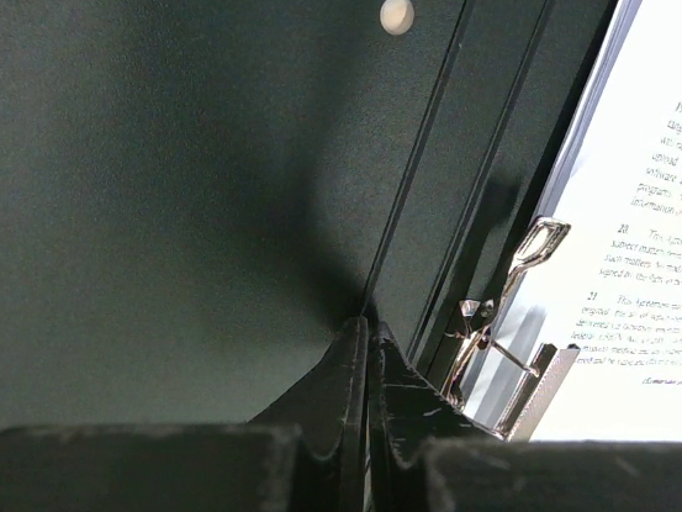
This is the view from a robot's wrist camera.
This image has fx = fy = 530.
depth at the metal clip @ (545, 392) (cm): 14.6
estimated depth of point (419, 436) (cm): 7.2
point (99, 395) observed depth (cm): 12.9
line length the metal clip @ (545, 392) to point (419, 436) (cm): 8.8
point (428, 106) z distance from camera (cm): 11.9
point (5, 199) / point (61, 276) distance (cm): 1.9
